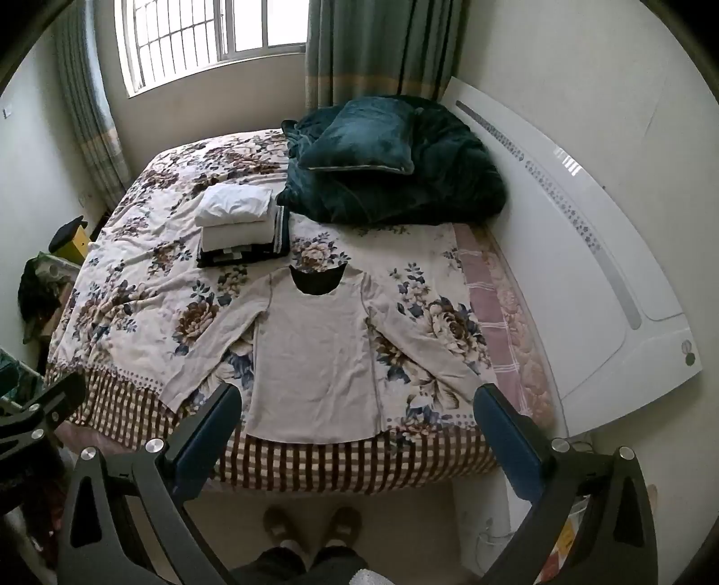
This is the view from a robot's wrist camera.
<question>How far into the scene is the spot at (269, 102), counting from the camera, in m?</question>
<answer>1.400</answer>
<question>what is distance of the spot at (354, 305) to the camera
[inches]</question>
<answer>29.7</answer>
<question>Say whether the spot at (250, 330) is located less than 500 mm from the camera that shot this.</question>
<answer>nope</answer>
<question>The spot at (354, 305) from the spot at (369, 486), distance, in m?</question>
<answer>0.467</answer>
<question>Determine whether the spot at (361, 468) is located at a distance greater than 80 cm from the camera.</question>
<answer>nope</answer>
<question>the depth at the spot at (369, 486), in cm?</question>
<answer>56.0</answer>
